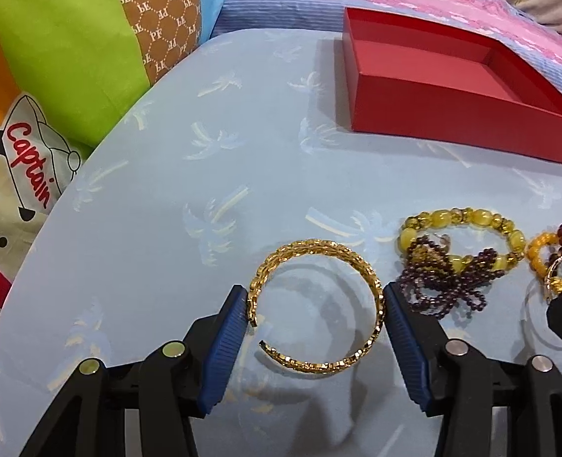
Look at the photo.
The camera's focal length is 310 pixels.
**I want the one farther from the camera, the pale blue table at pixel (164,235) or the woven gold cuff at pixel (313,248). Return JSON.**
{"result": "pale blue table"}

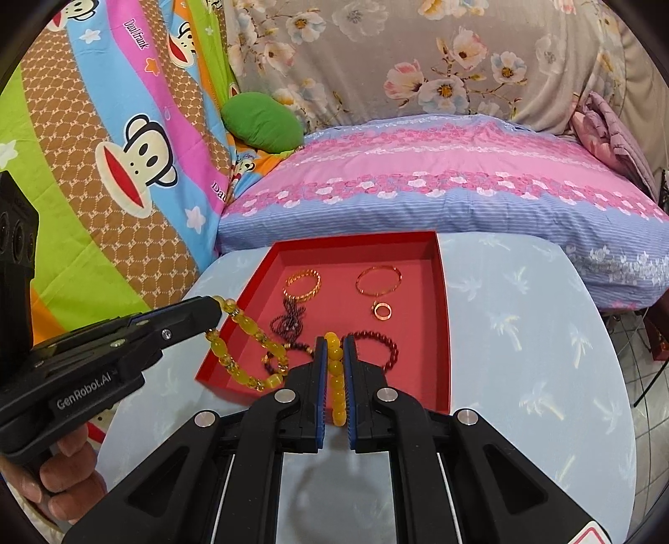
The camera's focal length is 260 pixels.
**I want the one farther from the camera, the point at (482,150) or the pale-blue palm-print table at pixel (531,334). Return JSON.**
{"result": "point at (482,150)"}

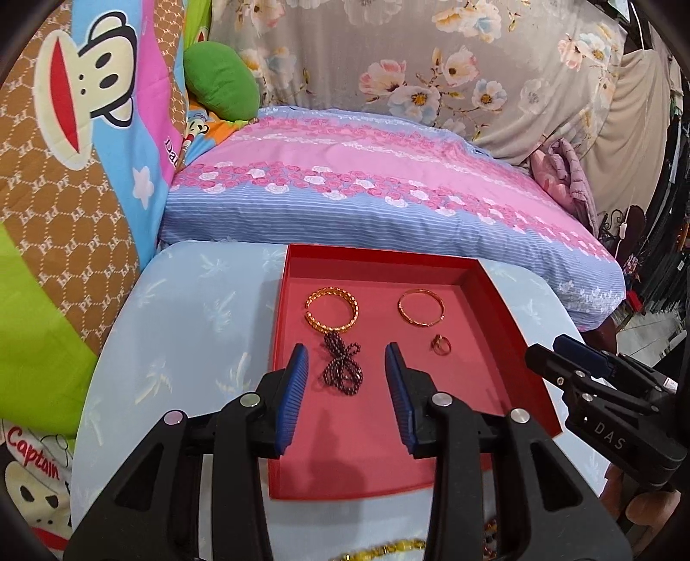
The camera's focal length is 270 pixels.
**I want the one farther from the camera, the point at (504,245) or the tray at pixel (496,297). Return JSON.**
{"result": "point at (504,245)"}

